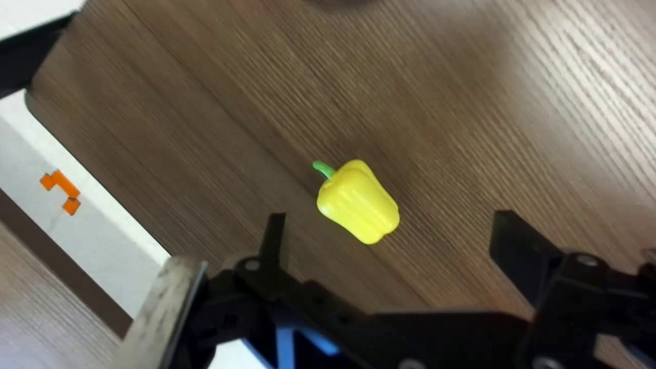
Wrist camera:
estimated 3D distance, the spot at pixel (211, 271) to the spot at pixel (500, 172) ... 26.9 cm
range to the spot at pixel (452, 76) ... 26.0 cm
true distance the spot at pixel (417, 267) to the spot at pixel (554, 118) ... 14.8 cm
